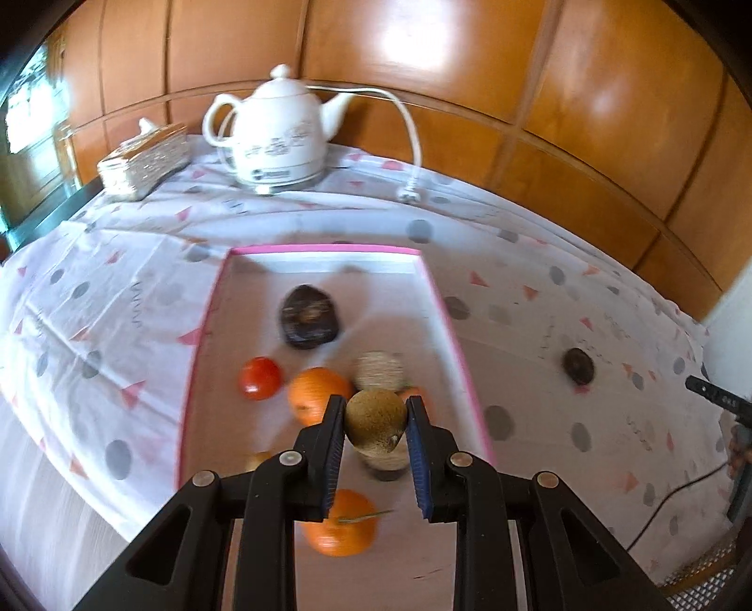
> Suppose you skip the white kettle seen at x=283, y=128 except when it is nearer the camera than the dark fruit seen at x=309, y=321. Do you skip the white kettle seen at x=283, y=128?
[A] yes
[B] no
A
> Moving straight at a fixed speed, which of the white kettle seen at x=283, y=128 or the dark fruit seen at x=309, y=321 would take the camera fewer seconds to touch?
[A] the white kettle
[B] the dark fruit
B
